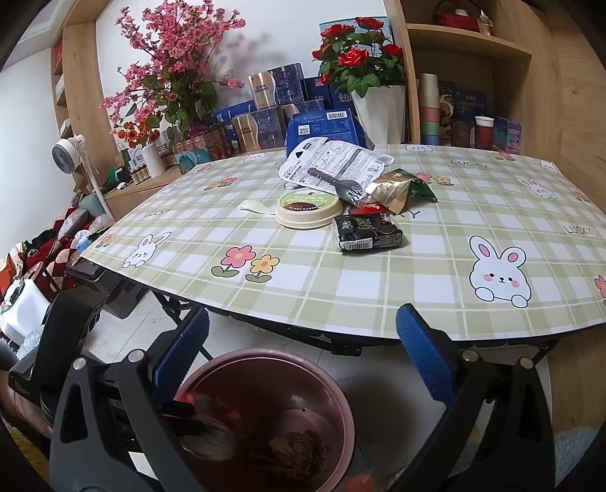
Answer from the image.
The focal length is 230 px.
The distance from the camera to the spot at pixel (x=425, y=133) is 563 mm.
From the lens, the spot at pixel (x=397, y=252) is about 216 mm away.
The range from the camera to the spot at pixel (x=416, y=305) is 162 mm.
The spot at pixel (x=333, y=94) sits 769 mm from the camera.
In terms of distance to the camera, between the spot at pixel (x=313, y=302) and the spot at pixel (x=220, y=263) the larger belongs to the spot at pixel (x=220, y=263).
